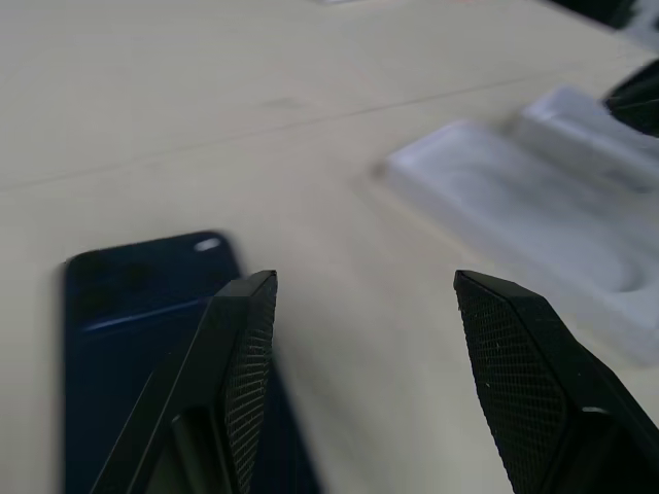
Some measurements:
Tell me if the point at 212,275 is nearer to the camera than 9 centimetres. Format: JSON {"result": false}
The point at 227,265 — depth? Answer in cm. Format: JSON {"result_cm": 19.0}
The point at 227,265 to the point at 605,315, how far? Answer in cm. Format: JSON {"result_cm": 19.5}
